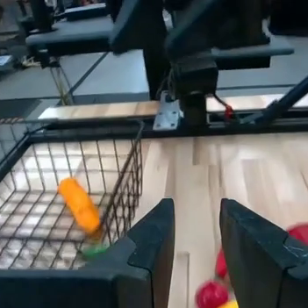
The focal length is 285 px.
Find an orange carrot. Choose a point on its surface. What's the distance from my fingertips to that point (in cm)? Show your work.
Where the fingertips would meet: pixel (198, 210), depth ≈ 11.0 cm
Orange carrot: pixel (79, 204), depth ≈ 41.5 cm
Ahead = object depth - fingertip depth = 41.5 - 11.0 = 30.5 cm
Right of the fingertips ≈ -14.5 cm
Down from the fingertips ≈ 4.4 cm
Total distance = √(ahead² + right² + down²) = √(30.5² + (-14.5)² + 4.4²) = 34.1 cm
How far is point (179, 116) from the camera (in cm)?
61.4
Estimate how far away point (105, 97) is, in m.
2.828
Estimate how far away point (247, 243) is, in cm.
7.6
